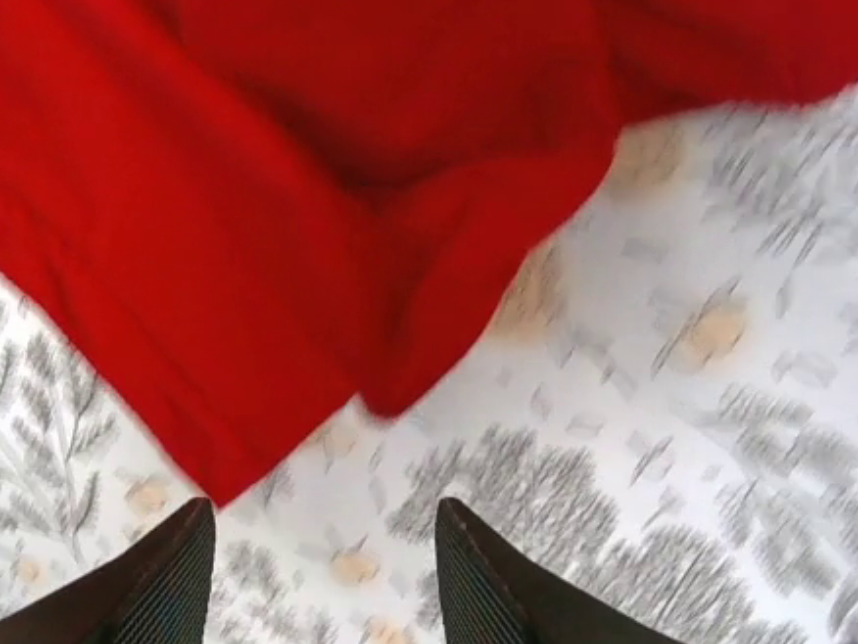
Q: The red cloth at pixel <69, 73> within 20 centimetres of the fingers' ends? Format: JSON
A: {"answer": true}
